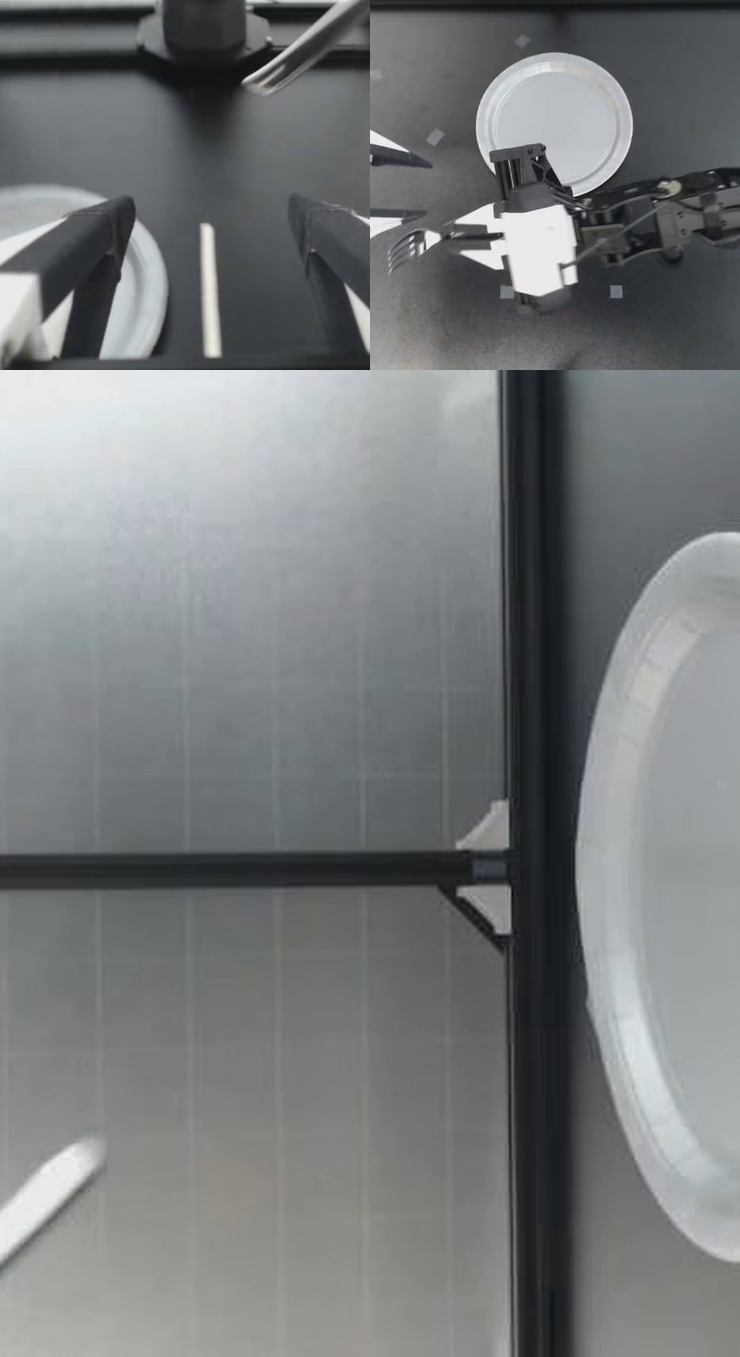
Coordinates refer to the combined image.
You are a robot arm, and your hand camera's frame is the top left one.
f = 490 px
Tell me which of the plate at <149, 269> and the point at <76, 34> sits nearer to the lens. the plate at <149, 269>
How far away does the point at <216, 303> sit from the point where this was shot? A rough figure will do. 40 centimetres
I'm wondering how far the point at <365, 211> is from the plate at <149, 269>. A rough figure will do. 21 centimetres
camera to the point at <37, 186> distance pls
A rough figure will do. 53 centimetres
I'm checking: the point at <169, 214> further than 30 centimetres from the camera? yes
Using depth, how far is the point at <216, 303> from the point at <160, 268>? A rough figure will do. 6 centimetres
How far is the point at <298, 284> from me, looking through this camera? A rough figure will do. 41 centimetres
